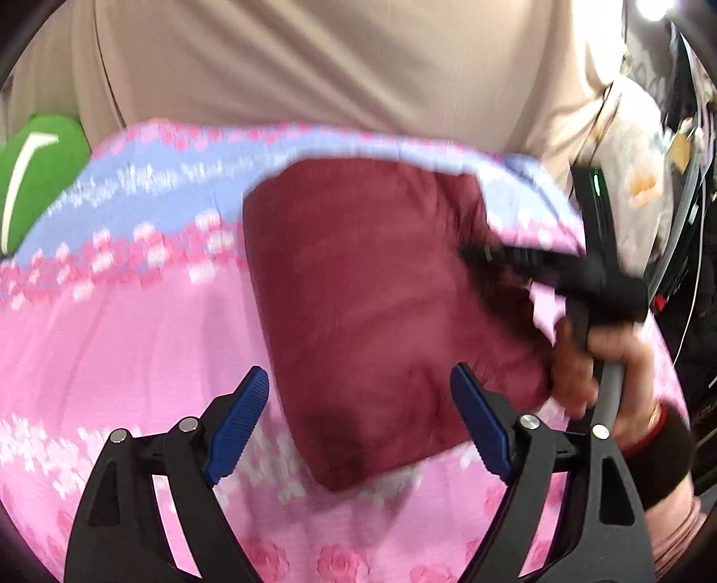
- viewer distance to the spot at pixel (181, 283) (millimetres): 293
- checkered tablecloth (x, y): Not found
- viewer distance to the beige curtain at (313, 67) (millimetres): 415
